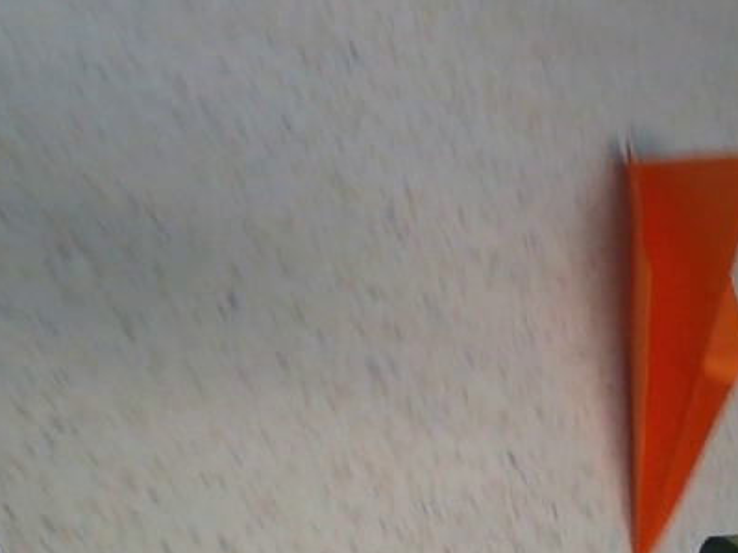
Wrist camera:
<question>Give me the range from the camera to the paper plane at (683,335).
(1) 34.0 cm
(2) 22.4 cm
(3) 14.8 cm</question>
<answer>(1) 34.0 cm</answer>
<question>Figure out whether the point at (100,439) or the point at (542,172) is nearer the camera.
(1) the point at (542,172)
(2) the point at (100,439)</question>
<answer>(2) the point at (100,439)</answer>
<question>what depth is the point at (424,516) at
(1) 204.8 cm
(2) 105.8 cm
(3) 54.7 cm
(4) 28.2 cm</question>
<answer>(4) 28.2 cm</answer>
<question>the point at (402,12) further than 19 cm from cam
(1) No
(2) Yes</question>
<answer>(2) Yes</answer>
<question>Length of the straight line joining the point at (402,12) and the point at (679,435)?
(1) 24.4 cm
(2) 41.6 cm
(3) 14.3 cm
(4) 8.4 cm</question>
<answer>(1) 24.4 cm</answer>
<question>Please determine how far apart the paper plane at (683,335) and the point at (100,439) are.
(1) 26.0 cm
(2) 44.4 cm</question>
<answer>(1) 26.0 cm</answer>
